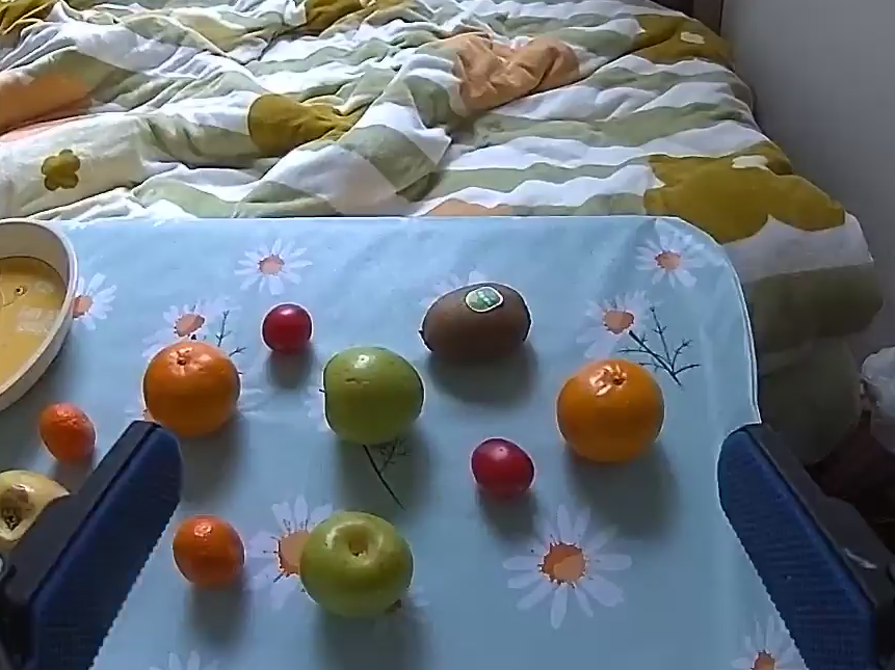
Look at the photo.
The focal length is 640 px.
Question: Which is further off, the small red fruit at 504,472 or the green apple at 353,560?
Answer: The small red fruit

Question: What gripper opening do I need for the kiwi at 481,321? A rough figure will do. Don't use digits.
Answer: Five centimetres

Question: How much does the kiwi at 481,321 measure along its longest side? A rough figure will do. Don't use digits.
Answer: Six centimetres

